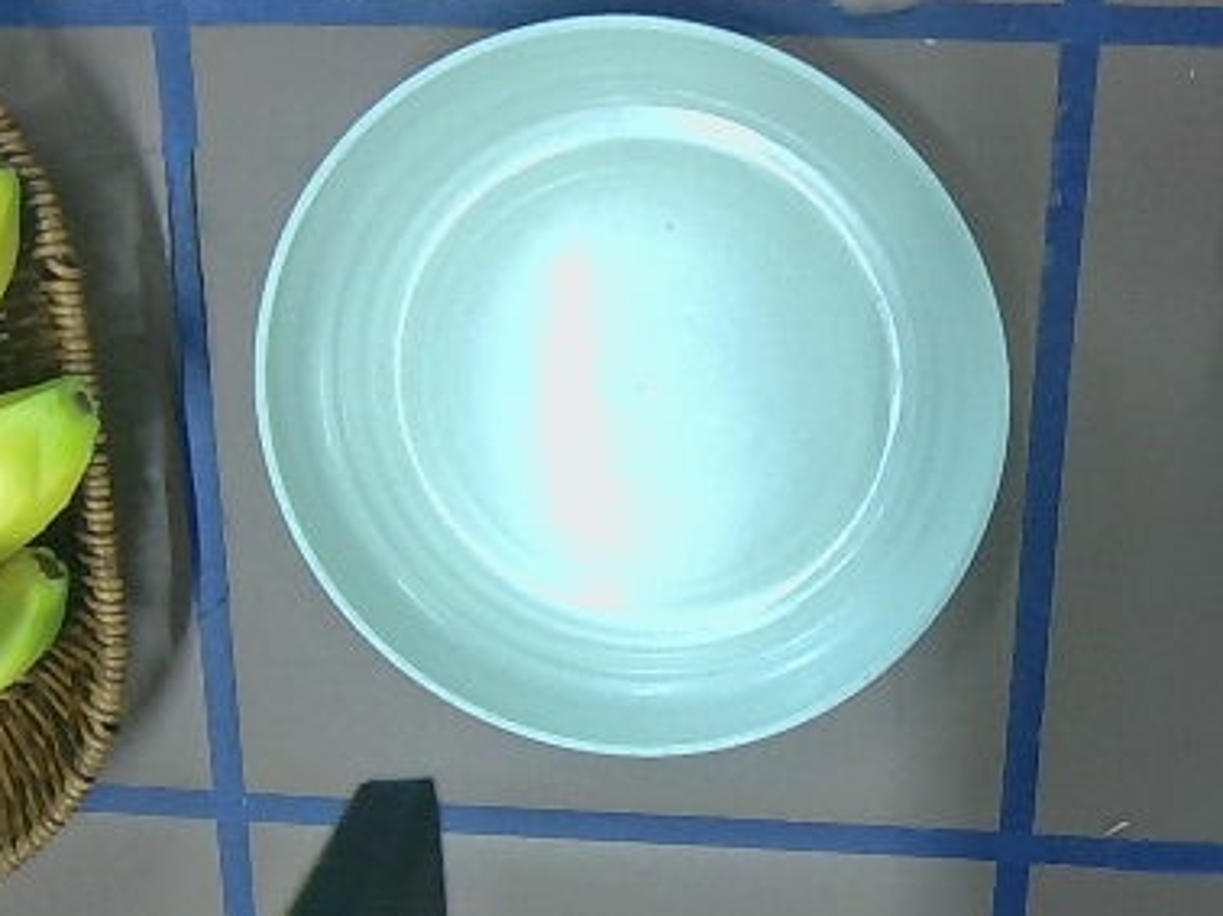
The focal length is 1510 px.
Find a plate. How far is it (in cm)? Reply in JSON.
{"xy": [635, 383], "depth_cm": 41.1}
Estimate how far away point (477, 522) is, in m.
0.422
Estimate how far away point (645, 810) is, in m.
0.455
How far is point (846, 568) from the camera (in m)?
0.417
